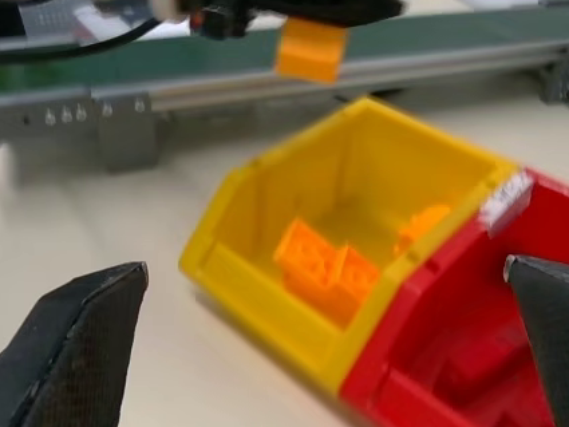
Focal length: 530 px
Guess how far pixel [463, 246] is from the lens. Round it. Approximately 10 inches.
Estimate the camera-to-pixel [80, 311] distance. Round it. Approximately 3 inches.
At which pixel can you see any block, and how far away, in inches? [312, 46], 9 inches
